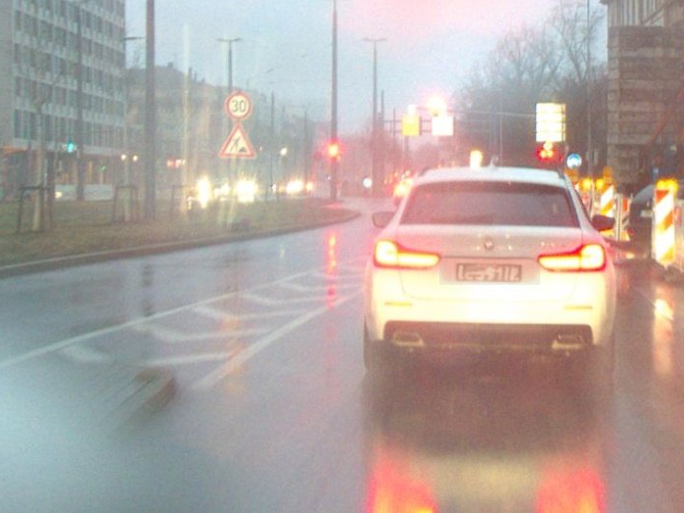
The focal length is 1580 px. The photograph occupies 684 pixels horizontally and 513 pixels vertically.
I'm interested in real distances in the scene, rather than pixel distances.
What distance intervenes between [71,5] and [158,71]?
7.23ft

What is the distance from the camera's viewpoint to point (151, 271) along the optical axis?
33.9 metres

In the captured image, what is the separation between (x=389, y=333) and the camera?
10428 millimetres

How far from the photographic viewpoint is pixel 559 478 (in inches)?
404

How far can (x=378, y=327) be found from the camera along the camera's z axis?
34.2ft

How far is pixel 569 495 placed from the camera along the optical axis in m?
10.3

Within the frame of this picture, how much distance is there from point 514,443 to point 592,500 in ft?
2.08

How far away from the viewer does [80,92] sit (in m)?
33.5

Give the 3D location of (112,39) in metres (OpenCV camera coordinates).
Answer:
(-4.84, -4.36, 33.50)

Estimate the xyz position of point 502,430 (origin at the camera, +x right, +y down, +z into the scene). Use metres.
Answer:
(1.05, 1.08, 10.36)

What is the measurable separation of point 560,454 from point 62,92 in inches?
974

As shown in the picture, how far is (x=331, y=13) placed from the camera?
33.7 meters

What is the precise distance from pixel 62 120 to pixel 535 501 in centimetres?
2445

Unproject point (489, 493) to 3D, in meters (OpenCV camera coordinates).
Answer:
(0.96, 1.47, 10.31)

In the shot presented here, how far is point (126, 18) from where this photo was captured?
33332 millimetres

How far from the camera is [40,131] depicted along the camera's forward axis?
36570mm

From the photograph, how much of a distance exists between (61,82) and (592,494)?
2801 cm

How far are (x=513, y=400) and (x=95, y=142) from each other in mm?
24270
